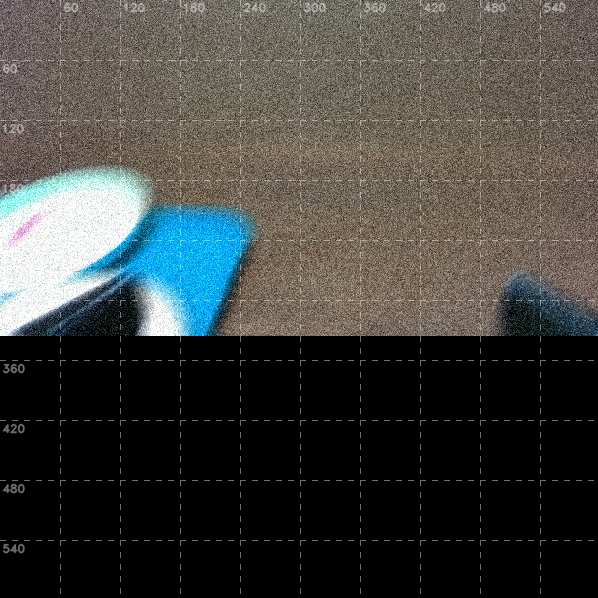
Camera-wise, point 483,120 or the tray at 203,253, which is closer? the tray at 203,253
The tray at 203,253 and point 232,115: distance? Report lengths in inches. about 12.0 inches
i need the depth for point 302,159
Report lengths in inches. about 22.9 inches
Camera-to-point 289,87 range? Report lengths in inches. about 23.5 inches
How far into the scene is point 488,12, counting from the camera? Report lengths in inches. about 19.6 inches
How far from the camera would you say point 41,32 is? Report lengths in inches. about 24.7 inches
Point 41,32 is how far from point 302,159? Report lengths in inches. about 18.9 inches
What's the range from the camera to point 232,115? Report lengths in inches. about 25.0 inches
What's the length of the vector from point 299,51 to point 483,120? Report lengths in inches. about 12.0 inches
